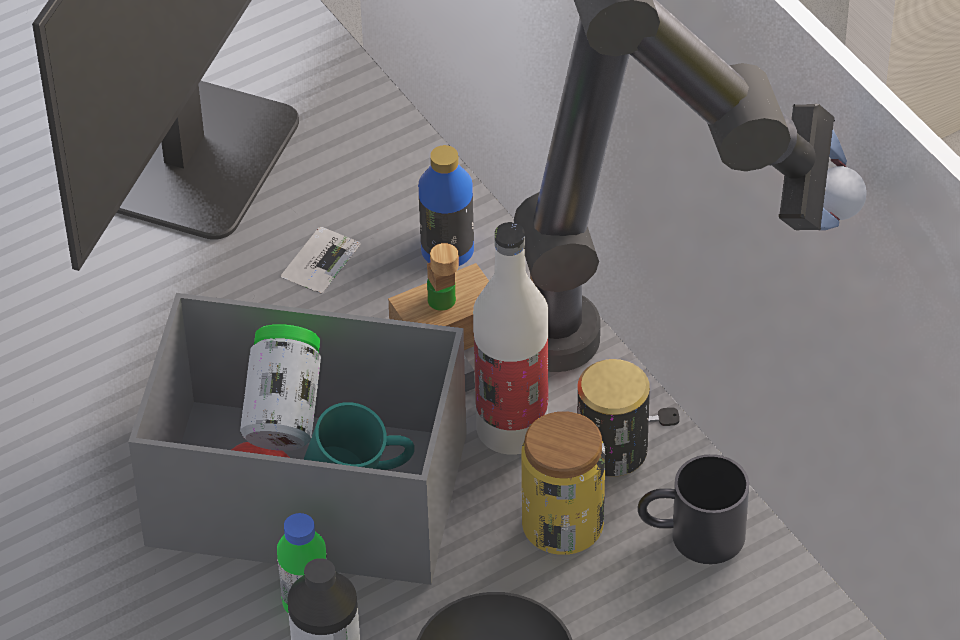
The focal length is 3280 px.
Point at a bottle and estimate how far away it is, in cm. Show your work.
Pixel: (323, 604)
Edges: (287, 599), (356, 599)
Span in the image = 356 − 287 = 69 px
True span ≈ 6.7 cm
Depth = focal length × true span / span in the image = 3280 × 6.7 / 69 = 318.5 cm
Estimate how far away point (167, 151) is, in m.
3.69
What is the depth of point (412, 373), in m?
3.39
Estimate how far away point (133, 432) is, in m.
3.25
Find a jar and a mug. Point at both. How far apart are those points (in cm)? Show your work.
Jar: pixel (563, 483), depth ≈ 325.5 cm
Mug: pixel (705, 509), depth ≈ 337.9 cm
Gap across the image ≈ 15.3 cm
Depth gap = 337.9 − 325.5 = 12.4 cm
Straight-line distance = √(gap across the image² + depth gap²) = √(15.3² + 12.4²) = 19.7 cm
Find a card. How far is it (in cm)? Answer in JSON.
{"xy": [320, 260], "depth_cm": 362.1}
